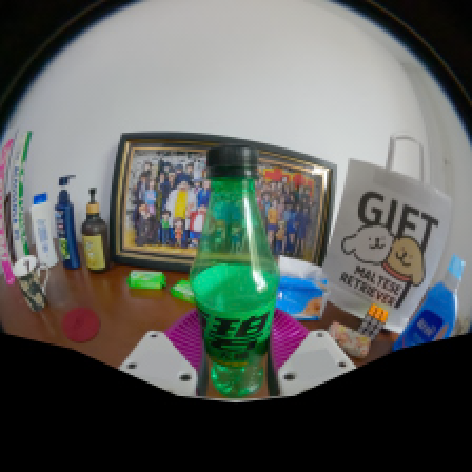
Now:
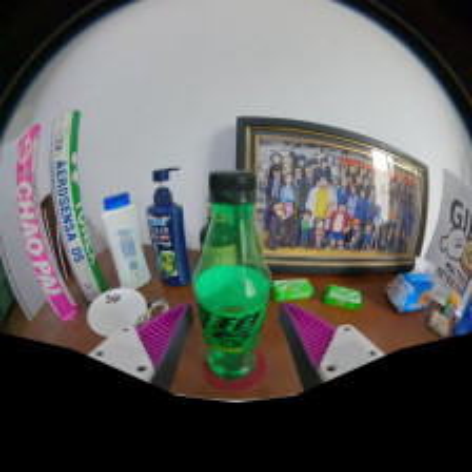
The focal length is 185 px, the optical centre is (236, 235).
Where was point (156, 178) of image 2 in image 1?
[61, 182]
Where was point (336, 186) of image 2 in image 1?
[197, 188]
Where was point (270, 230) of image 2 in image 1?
[137, 228]
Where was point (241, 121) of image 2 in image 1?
[123, 136]
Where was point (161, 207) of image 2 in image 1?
[61, 204]
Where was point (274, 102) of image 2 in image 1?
[161, 117]
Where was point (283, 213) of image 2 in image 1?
[145, 213]
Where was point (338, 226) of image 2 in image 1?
[198, 226]
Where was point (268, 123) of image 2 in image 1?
[142, 136]
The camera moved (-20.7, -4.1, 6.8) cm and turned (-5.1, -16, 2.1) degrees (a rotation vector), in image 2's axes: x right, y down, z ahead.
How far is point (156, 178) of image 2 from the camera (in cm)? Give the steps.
In image 1: (61, 182)
Lens distortion: too large to triangulate
Estimated depth ≈ 30.0 cm
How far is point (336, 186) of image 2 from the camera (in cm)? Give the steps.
In image 1: (197, 188)
Lens distortion: too large to triangulate
Estimated depth ≈ 36.9 cm
